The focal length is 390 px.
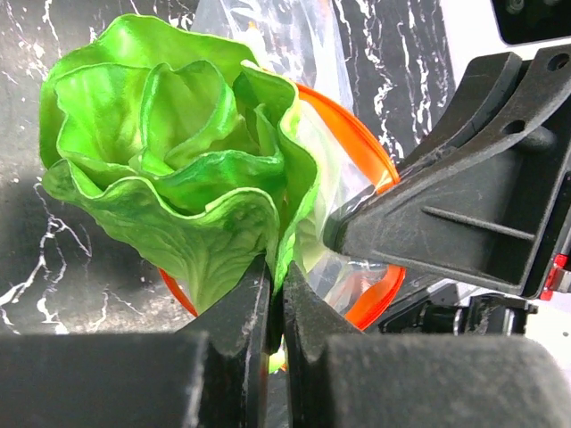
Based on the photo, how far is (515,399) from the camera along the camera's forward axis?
3.0cm

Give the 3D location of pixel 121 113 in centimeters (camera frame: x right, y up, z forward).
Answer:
(-6.3, 3.9, 14.8)

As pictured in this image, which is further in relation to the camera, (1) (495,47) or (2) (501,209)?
(1) (495,47)

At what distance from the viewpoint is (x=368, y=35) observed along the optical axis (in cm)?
55.4

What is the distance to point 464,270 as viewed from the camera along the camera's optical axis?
0.155 meters

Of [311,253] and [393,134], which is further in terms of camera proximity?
[393,134]

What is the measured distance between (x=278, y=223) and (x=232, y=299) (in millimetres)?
31

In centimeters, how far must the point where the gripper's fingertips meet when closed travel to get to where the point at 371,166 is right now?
5.3

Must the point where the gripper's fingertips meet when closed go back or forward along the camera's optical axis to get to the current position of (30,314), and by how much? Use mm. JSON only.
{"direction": "forward", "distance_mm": 121}

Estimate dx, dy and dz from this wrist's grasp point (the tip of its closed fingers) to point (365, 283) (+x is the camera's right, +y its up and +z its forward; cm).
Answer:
(3.6, -0.8, 0.8)

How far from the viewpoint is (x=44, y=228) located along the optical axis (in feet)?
0.920

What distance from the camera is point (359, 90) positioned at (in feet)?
1.731

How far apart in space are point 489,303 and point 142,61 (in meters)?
0.478

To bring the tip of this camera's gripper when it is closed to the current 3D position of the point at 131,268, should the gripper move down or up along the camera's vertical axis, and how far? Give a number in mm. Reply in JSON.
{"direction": "down", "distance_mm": 25}

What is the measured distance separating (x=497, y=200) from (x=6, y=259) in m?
0.303

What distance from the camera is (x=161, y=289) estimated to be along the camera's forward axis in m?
0.331

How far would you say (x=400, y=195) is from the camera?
141mm

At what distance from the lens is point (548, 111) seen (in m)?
0.143

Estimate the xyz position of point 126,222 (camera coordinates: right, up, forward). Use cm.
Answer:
(-5.7, -0.3, 13.7)

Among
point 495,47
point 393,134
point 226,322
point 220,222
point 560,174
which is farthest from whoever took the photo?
point 495,47

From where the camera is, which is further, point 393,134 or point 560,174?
point 393,134

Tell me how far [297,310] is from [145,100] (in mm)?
98

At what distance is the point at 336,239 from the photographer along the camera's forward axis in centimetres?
14.3

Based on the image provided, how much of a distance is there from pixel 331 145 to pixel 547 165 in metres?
0.086

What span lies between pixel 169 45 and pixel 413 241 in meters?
0.124

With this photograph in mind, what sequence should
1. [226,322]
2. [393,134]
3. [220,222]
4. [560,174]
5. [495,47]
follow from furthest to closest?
[495,47]
[393,134]
[560,174]
[220,222]
[226,322]

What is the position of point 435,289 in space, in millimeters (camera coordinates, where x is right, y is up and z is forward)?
(233, -117, 596)
